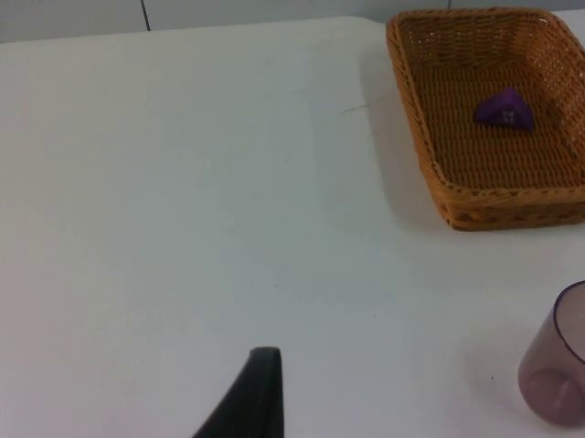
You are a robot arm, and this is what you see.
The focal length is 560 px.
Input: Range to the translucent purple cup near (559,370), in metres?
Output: Around 0.35 metres.
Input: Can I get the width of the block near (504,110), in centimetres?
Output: Probably around 5 centimetres.
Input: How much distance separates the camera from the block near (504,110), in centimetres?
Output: I'd estimate 58 centimetres.
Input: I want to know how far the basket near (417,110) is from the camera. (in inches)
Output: Around 21 inches.
